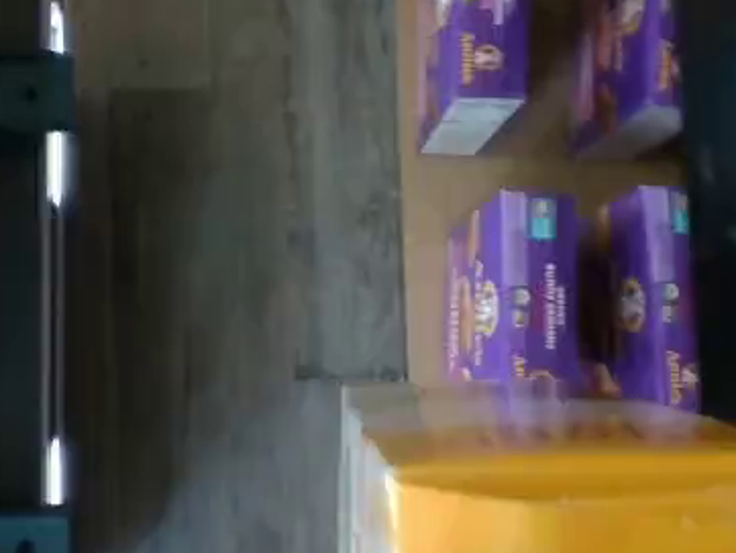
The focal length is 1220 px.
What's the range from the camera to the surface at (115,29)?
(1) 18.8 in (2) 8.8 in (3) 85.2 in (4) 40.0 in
(4)
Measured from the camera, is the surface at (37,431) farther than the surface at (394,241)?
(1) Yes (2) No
(2)
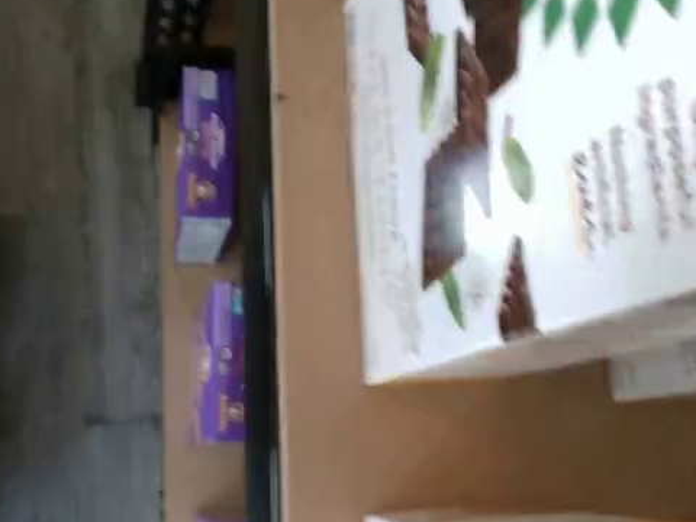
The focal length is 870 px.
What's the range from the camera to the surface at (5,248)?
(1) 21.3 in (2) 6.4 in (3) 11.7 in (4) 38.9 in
(4)
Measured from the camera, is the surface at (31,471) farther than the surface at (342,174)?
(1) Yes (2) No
(1)
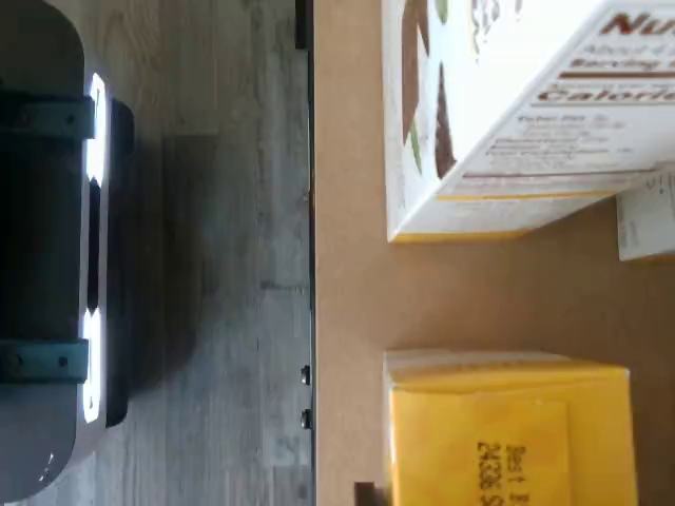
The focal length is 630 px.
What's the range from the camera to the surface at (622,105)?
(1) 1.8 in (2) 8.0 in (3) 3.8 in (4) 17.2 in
(3)
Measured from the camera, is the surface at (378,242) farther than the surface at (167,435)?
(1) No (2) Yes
(1)
